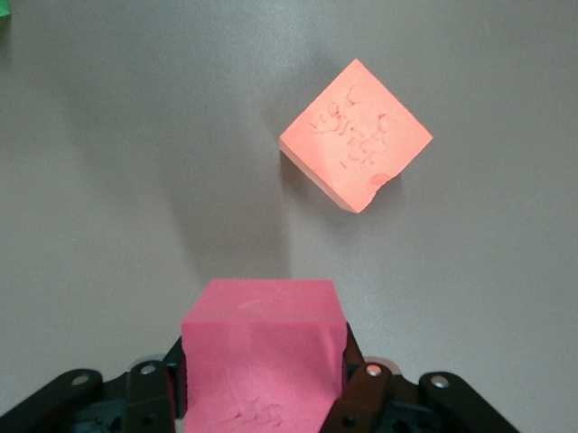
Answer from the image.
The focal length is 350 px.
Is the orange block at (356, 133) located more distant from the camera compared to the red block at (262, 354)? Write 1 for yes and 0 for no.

1

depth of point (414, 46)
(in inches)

Estimated at 9.6 in.

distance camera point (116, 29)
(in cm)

Approximately 23.6 cm.

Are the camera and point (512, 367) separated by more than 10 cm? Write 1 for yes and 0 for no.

1

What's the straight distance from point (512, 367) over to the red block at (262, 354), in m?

Somewhere around 0.245 m.

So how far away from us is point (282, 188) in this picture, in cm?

Depth: 25.1 cm.

